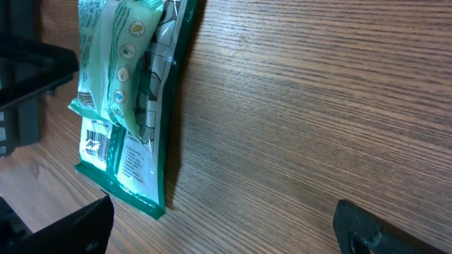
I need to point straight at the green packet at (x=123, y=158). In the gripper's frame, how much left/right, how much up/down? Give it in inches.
left: 4.3, down: 2.4
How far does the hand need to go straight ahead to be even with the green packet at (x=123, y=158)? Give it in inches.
5.4
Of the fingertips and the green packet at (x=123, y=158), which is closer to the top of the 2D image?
the green packet at (x=123, y=158)
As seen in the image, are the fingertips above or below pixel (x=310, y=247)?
above
